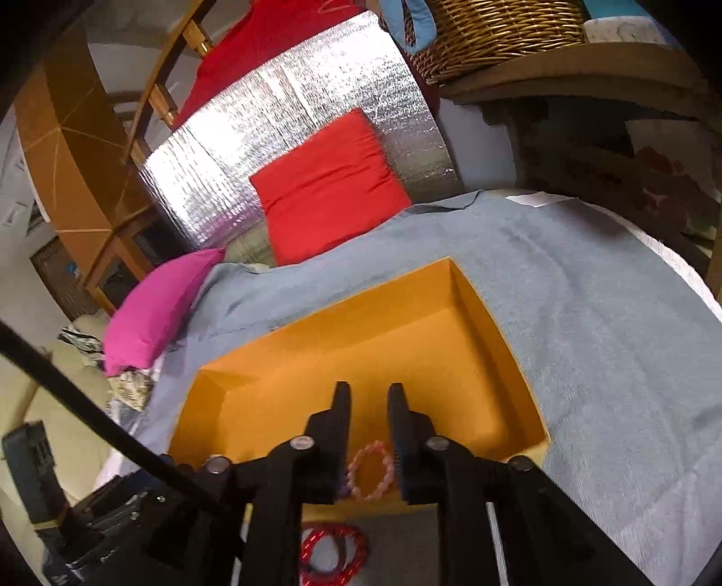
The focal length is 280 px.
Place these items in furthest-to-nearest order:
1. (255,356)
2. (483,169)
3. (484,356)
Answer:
1. (483,169)
2. (255,356)
3. (484,356)

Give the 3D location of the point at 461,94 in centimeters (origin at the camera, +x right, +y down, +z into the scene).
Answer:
(24.7, -57.6, 51.1)

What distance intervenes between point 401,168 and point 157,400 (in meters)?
0.93

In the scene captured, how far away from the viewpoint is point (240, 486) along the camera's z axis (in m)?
0.06

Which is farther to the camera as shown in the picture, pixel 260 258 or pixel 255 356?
pixel 260 258

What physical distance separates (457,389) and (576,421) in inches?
4.10

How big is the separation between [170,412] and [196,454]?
21.7 cm

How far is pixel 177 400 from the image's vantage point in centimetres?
43.8

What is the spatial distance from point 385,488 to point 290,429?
0.435ft

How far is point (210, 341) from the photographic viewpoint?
1.693ft

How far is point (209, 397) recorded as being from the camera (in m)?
0.34

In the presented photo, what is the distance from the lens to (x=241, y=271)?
0.62 metres

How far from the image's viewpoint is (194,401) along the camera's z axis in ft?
1.02

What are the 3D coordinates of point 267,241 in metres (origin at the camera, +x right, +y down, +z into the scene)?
(-0.357, -0.276, 0.937)

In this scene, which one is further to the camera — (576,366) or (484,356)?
(484,356)

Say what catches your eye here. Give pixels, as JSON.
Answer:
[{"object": "box", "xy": [488, 334]}, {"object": "pink bracelet", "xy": [370, 471]}, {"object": "red bead bracelet", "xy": [332, 555]}]

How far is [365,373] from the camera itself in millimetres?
279

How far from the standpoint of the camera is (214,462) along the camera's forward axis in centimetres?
6.2
